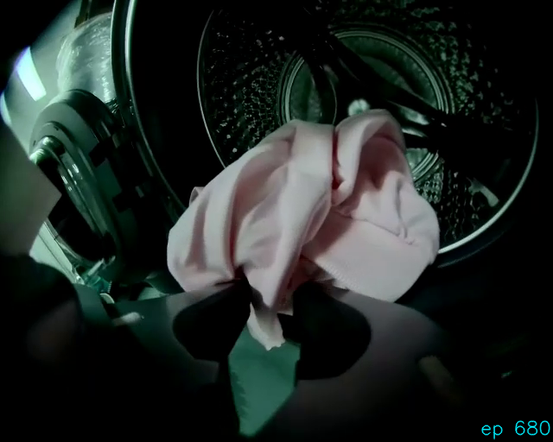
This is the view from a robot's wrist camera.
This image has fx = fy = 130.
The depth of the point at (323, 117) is 32.1 centimeters.
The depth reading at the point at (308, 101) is 32.1 centimeters.
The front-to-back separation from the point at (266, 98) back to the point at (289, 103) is 5.2 centimeters.
